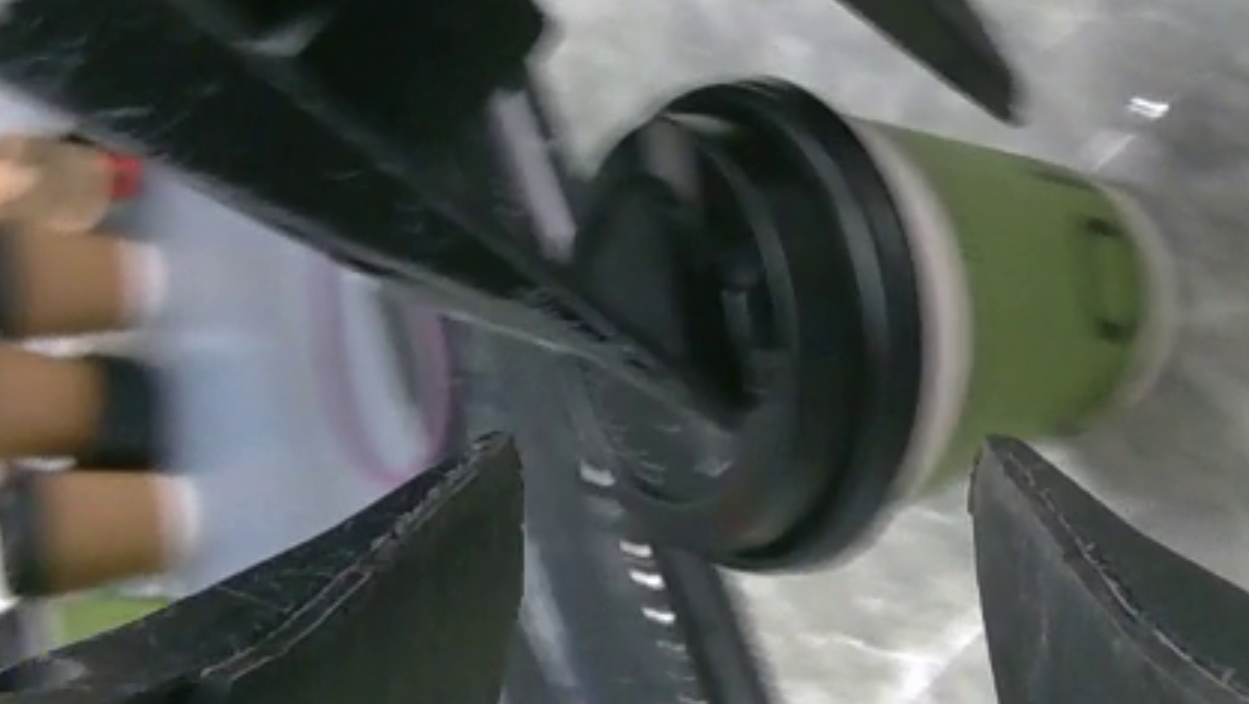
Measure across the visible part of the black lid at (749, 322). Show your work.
Real size: about 8.2 cm
Edge pixels: (736, 86), (764, 567)
Size in the image = sqrt((764 - 736)^2 + (567 - 86)^2) = 482 px
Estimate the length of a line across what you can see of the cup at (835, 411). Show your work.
Real size: about 7.9 cm
Edge pixels: (788, 567), (921, 131)
Size in the image = sqrt((921 - 788)^2 + (567 - 131)^2) = 456 px
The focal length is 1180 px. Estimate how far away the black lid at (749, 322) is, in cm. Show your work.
Depth = focal length * real size / size in the image = 1180 * 8.2 / 482 = 20.1 cm
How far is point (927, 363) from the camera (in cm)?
18.6
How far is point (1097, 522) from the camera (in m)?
0.112
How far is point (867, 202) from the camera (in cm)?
18.8
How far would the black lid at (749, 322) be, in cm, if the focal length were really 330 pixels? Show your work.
Depth = focal length * real size / size in the image = 330 * 8.2 / 482 = 5.6 cm
